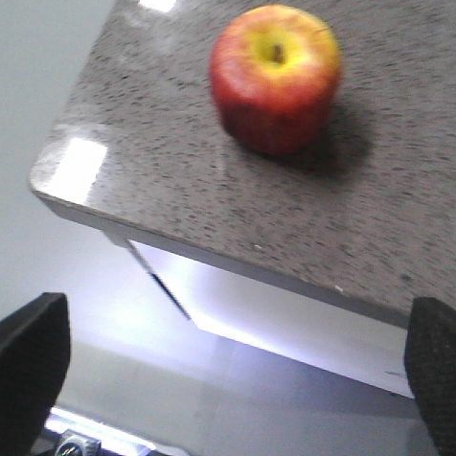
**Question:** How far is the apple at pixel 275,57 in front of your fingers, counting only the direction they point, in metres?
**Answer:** 0.144m

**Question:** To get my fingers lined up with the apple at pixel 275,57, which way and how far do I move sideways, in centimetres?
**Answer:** right: 1.7cm

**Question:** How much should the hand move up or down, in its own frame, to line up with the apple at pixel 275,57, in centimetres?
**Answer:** up: 5.7cm

